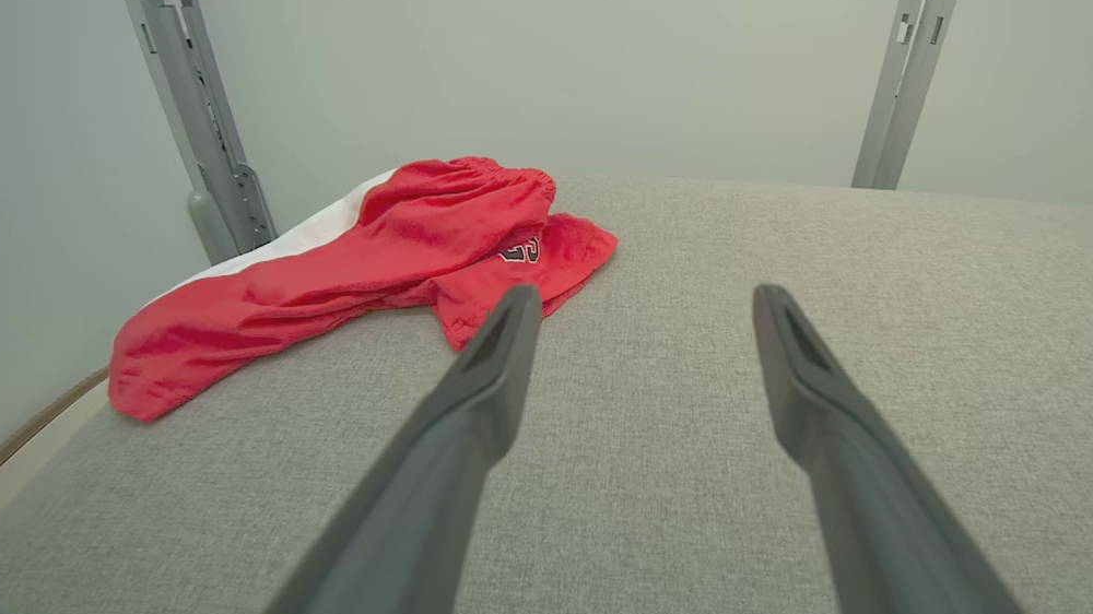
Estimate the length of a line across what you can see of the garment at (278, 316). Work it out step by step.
True size ~ 25.7 cm
Endpoints: (109, 383), (549, 212)
Size in pixels = sqrt((549 - 109)**2 + (383 - 212)**2) = 472 px
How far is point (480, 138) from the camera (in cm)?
81.3
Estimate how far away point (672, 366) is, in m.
0.28
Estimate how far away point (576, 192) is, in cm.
48.1
